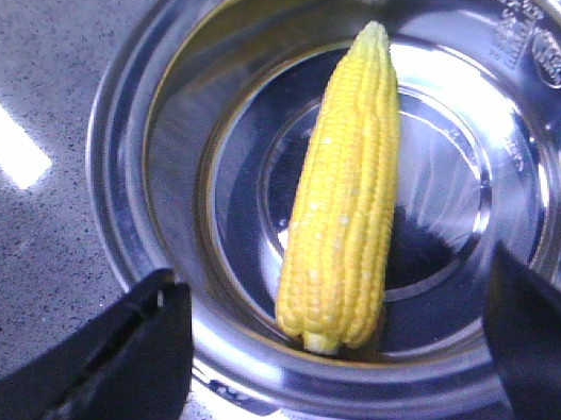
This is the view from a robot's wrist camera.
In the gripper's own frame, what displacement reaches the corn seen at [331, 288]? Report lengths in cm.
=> Left by 0.1 centimetres, down by 6.0 centimetres, forward by 9.3 centimetres.
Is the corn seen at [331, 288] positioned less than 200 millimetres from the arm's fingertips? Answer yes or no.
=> Yes.
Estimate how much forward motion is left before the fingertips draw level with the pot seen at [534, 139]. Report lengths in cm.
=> About 16.7 centimetres.
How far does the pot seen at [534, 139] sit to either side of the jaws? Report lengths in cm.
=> Right by 10.7 centimetres.
